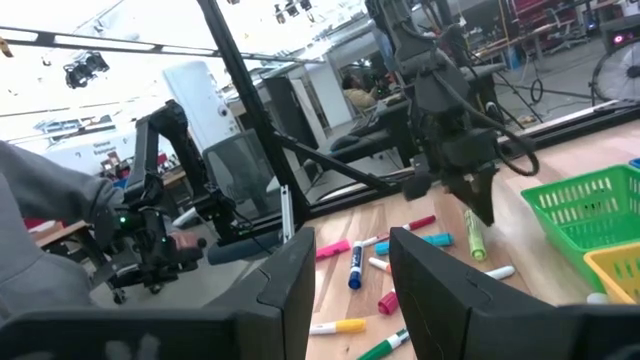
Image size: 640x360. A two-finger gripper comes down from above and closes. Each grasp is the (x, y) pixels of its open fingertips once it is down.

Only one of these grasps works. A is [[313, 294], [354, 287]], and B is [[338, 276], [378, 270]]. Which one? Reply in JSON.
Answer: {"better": "B", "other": "finger_hits_object"}

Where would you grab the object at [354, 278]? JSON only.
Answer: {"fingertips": [[348, 266], [369, 261]]}

